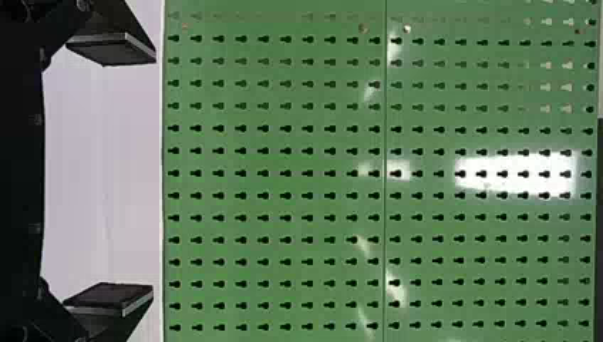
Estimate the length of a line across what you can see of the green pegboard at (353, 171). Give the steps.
Actual size ≈ 90.5 cm
Endpoints: (164, 171), (595, 171)
Size in pixels = 595 - 164 = 431 px
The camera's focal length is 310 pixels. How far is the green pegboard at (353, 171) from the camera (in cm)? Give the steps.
Depth = focal length × actual size / size in pixels = 310 × 90.5 / 431 = 65.1 cm
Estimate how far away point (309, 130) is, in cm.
65.3
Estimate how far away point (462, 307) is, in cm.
63.7
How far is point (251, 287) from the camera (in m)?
0.631
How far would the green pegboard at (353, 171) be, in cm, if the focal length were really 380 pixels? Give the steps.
Depth = focal length × actual size / size in pixels = 380 × 90.5 / 431 = 79.8 cm
